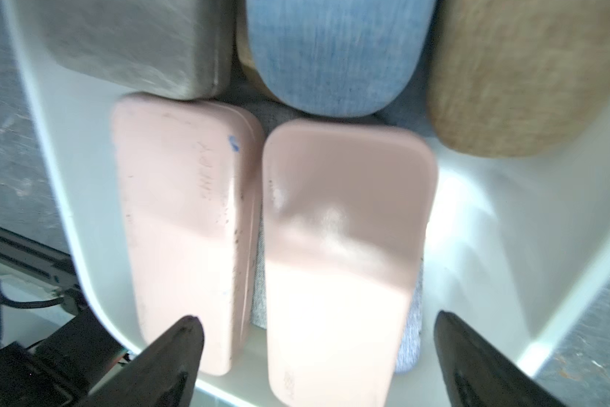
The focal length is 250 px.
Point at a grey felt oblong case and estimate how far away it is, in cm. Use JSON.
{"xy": [138, 26], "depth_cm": 9.1}
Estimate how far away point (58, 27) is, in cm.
10.2
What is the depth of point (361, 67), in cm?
8.8
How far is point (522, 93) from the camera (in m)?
0.084
